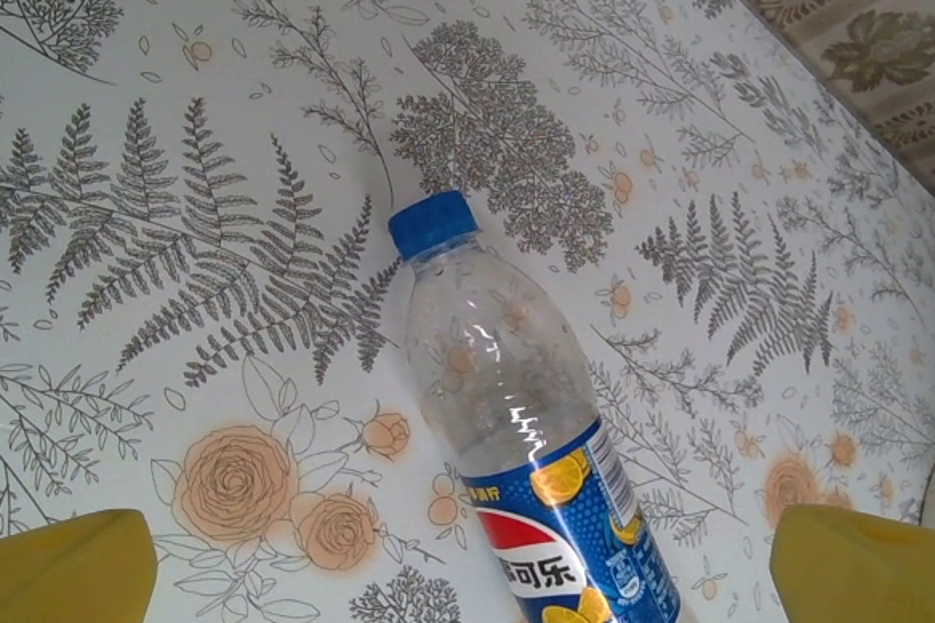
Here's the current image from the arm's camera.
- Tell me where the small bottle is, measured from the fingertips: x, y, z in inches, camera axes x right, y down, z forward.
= (0.6, -0.4, 4.8)
